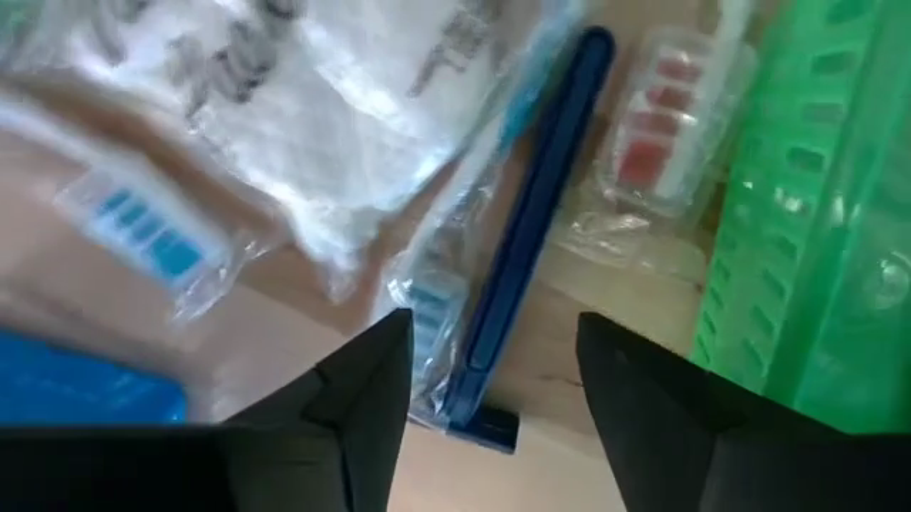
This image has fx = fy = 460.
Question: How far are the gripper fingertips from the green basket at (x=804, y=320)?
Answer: 5.9 cm.

